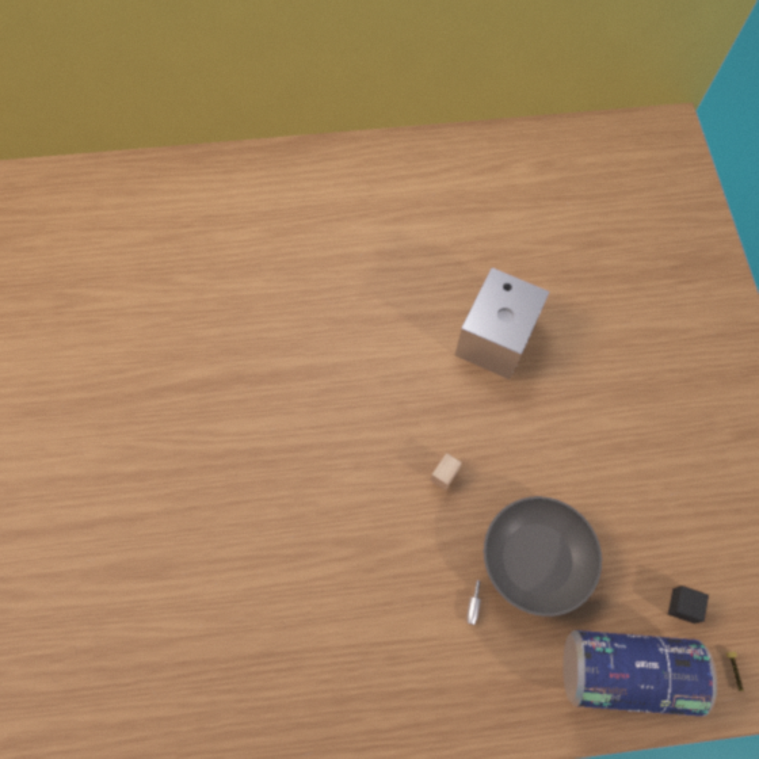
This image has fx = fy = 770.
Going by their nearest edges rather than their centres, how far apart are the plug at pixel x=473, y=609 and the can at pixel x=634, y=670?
about 8.5 cm
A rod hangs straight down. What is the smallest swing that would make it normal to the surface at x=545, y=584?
about 0 degrees
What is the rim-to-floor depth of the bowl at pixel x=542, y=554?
about 2.4 cm
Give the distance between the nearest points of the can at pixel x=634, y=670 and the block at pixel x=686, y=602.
about 2.1 cm
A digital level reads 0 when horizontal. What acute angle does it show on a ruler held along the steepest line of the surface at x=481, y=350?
about 90 degrees
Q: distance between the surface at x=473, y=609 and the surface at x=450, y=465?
about 14.2 cm
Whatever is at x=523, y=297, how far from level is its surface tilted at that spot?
about 0 degrees
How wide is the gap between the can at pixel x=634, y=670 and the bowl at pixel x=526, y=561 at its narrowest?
about 1.7 cm
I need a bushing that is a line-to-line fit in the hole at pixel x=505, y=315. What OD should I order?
about 1.8 cm
